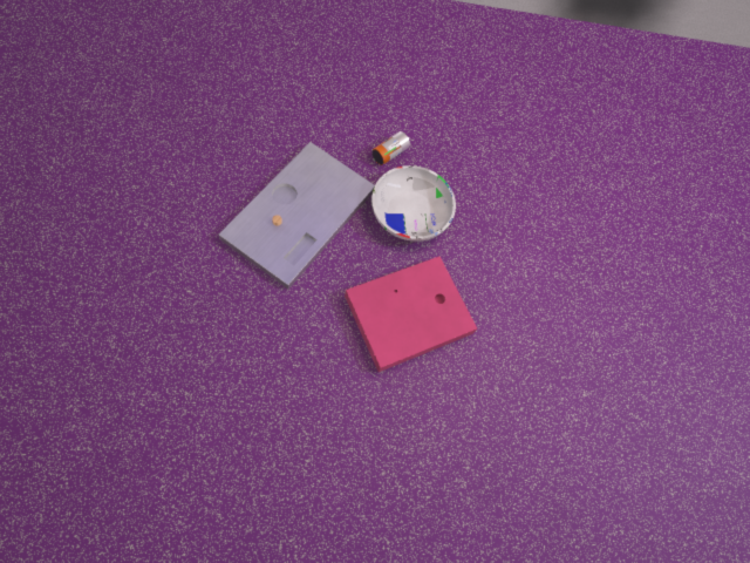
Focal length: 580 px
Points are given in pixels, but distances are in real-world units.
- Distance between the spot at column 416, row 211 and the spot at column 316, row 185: 5.5 in
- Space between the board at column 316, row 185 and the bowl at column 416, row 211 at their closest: 0.3 in
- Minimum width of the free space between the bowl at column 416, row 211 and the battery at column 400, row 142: 1.0 in
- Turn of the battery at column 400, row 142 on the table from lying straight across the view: 41°
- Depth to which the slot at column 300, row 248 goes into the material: 0.3 in
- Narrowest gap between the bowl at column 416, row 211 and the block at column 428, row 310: 1.0 in
